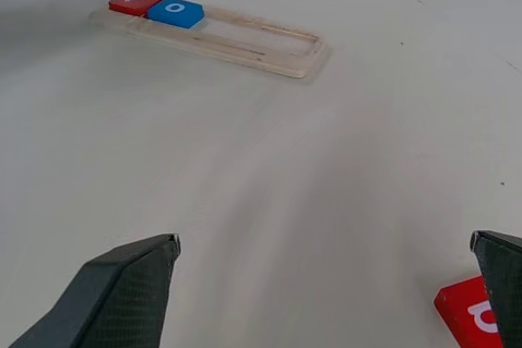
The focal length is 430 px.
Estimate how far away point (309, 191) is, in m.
0.213
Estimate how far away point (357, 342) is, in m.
0.166
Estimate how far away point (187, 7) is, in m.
0.314
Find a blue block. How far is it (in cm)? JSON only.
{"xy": [176, 12], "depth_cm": 30.8}
